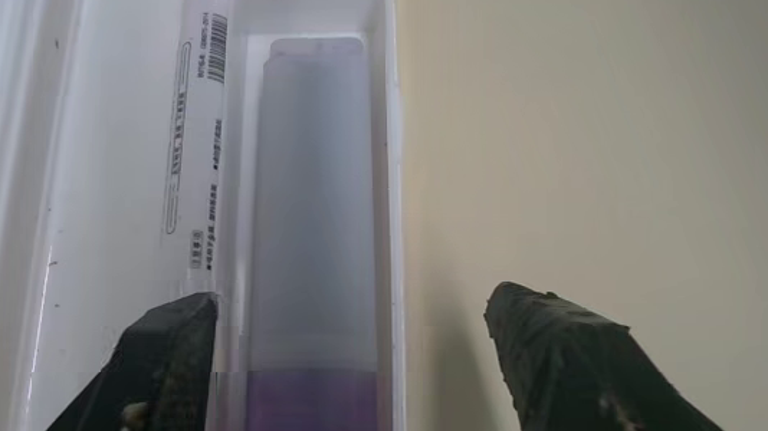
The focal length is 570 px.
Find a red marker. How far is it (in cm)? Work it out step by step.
Position in the image: (197, 155)
Endpoints: (172, 121), (223, 124)
Apparent size = sqrt((223 - 172)**2 + (124 - 121)**2) = 51 px
Actual size ~ 1.2 cm
Depth = focal length * actual size / apparent size = 570 * 1.2 / 51 = 13.4 cm
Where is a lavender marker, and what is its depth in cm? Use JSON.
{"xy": [309, 385], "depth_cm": 11.5}
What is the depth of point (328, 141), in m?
0.134
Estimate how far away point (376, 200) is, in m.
0.133
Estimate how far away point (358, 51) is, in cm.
14.5
